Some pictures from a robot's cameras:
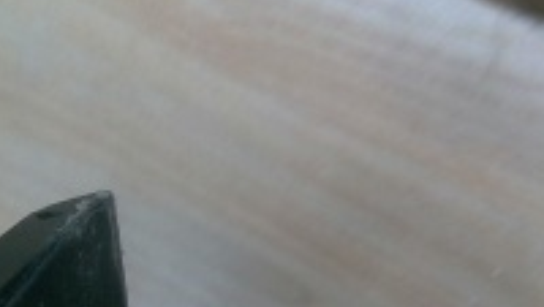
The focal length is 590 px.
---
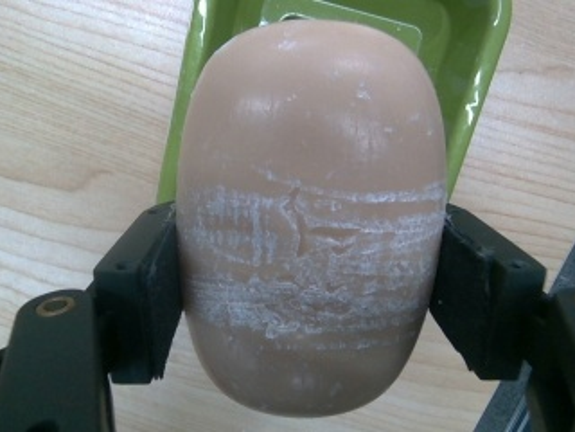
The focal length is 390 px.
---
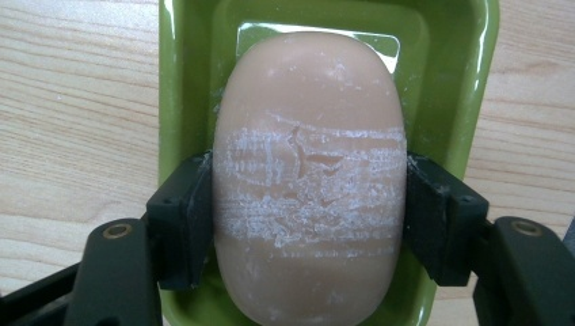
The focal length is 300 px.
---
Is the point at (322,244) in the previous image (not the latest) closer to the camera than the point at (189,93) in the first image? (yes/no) Yes
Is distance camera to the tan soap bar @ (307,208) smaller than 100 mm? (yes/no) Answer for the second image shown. Yes
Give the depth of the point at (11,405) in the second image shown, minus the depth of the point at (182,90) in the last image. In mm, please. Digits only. -37
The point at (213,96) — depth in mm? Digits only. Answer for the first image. 162
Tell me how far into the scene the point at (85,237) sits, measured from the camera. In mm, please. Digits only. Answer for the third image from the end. 82
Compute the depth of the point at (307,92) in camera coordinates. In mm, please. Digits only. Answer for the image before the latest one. 66
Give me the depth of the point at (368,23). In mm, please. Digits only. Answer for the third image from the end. 155
